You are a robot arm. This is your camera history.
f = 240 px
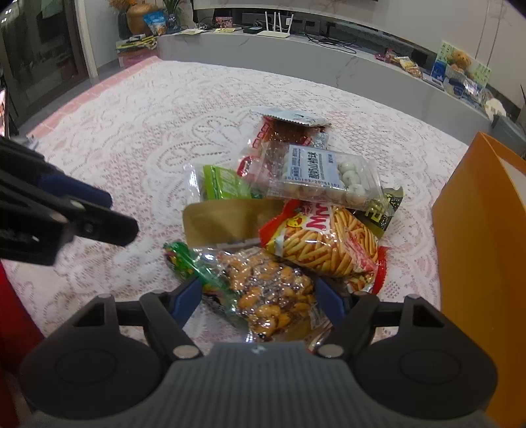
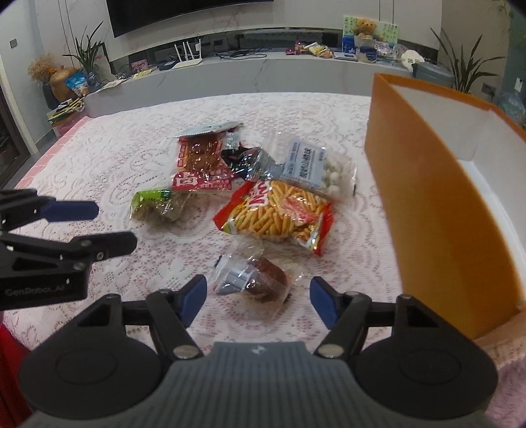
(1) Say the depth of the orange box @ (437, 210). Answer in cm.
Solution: approx. 13.0 centimeters
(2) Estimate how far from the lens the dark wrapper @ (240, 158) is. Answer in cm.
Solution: approx. 26.0 centimeters
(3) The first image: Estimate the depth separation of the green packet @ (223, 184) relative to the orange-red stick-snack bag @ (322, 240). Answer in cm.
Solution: approx. 2.4 centimeters
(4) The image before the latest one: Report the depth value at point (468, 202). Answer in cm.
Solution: approx. 15.9 centimeters
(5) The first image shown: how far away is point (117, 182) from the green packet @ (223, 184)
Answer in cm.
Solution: approx. 15.4 centimeters
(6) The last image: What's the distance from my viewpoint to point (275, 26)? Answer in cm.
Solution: approx. 121.7 centimeters
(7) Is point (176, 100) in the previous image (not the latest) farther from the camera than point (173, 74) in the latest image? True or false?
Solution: false
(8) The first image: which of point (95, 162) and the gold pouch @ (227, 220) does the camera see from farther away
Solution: point (95, 162)
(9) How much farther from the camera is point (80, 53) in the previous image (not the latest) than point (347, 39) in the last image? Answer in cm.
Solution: 35.2 centimeters
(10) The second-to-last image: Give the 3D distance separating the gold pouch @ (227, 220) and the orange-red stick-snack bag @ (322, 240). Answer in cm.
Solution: approx. 6.5 centimeters
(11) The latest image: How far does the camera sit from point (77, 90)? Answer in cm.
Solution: approx. 139.7 centimeters
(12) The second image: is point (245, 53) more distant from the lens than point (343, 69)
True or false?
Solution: true
